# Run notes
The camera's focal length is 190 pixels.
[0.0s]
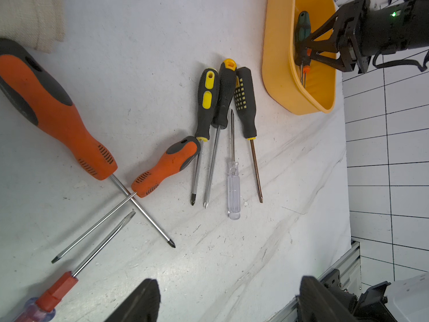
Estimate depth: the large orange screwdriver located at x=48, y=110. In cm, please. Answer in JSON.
{"result_cm": 13.1}
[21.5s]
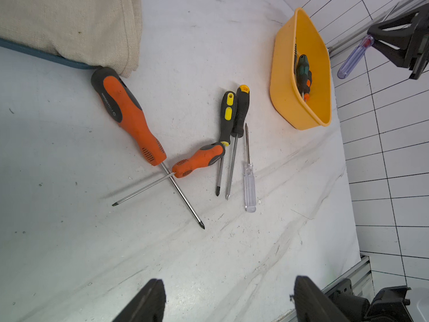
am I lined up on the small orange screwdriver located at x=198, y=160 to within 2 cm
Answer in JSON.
{"result": false}
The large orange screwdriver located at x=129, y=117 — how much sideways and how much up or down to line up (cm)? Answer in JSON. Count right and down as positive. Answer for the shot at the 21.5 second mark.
{"right_cm": -9.3, "down_cm": -4.7}
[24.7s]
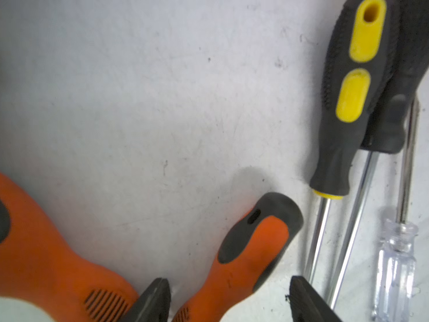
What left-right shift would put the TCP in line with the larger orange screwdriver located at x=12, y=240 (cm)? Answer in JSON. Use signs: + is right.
{"right_cm": -6.5}
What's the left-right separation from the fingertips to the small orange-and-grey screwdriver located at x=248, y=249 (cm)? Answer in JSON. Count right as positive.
{"right_cm": 1.1}
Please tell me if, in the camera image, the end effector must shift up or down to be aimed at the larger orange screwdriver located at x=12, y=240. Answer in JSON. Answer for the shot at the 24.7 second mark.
{"result": "up"}
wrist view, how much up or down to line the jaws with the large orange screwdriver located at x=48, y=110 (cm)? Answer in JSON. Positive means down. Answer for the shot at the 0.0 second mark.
{"down_cm": -6.4}
